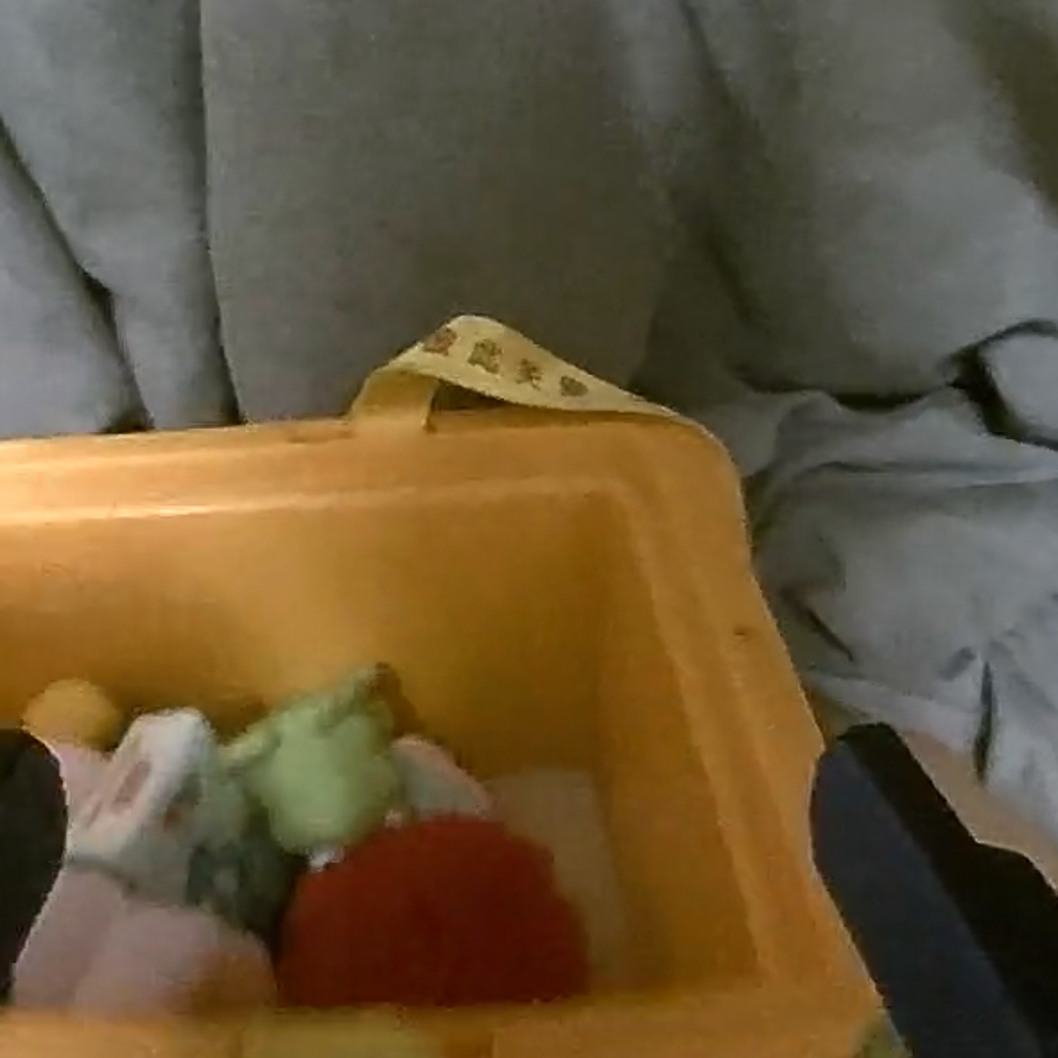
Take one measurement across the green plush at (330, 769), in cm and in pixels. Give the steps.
Real span ~ 4.0 cm
Edges: (260, 805), (391, 739)
Apparent span = sqrt((391 - 260)**2 + (805 - 739)**2) = 147 px
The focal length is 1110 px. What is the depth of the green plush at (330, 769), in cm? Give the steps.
Distance = focal length * real span / apparent span = 1110 * 4.0 / 147 = 30.2 cm
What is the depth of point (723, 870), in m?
0.191
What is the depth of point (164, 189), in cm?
33.3
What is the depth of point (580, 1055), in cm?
14.5
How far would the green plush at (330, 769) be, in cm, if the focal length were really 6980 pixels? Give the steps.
Distance = focal length * real span / apparent span = 6980 * 4.0 / 147 = 189.9 cm
